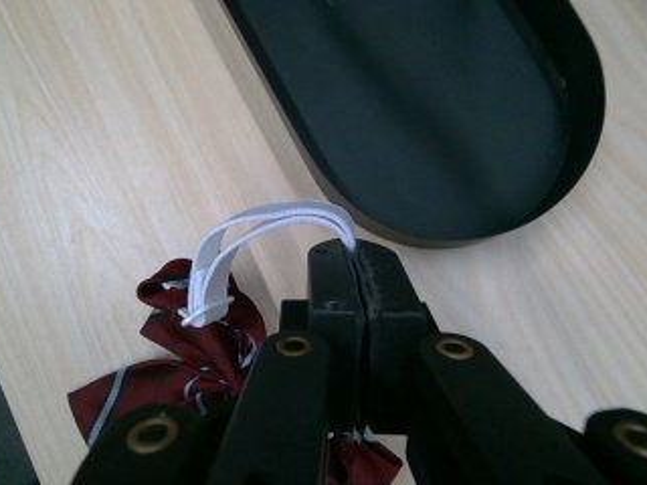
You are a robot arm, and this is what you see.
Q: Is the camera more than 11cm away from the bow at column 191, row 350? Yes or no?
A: Yes
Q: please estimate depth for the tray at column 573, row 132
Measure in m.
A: Approximately 0.243m.
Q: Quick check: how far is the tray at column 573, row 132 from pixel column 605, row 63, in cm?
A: Looks like 5.3cm.
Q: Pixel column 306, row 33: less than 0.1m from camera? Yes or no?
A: No
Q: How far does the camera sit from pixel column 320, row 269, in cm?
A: 9.2cm.
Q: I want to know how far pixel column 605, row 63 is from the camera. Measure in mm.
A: Roughly 258mm.
